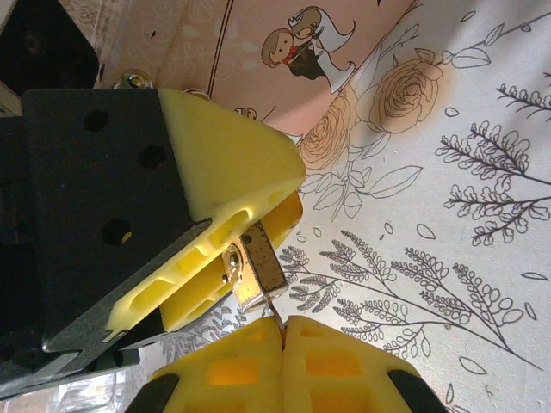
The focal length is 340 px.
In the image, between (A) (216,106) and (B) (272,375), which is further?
(A) (216,106)

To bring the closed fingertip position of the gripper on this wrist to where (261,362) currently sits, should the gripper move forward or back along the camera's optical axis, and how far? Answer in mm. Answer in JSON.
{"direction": "back", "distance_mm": 26}

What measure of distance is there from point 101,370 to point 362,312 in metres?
0.087

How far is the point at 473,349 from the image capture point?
0.279 ft

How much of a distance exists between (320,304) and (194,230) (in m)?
0.077

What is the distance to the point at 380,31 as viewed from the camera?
0.130 meters

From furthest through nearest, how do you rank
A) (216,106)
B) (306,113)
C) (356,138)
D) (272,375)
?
(306,113)
(356,138)
(216,106)
(272,375)

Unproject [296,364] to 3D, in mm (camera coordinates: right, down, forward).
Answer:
(4, 31, 66)

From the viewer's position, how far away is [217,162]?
76mm

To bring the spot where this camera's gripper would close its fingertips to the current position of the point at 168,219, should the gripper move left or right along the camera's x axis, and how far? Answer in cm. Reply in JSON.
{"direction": "left", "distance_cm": 2.4}

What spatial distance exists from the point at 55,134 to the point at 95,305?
0.136 ft

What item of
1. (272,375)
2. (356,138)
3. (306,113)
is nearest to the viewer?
(272,375)

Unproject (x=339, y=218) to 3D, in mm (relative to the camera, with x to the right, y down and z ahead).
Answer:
(24, 5, 131)

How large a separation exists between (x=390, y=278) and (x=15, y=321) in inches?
3.92

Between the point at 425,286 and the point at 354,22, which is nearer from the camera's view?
the point at 425,286

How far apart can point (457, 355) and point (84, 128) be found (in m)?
0.109

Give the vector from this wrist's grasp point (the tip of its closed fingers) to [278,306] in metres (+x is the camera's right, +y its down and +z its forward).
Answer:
(-0.001, 0.010, 0.059)

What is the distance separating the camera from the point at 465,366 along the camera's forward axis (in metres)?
0.086

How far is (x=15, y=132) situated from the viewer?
0.279 ft

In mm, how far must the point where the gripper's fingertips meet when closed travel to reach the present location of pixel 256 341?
19

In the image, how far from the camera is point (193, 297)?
0.111 metres

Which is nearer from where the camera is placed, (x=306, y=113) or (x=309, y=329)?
(x=309, y=329)

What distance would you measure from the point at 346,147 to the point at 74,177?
9.6cm

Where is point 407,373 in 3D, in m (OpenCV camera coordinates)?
(0.024, 0.031, 0.062)

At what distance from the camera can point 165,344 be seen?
255mm

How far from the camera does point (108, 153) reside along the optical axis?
75 mm

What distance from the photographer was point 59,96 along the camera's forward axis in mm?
81
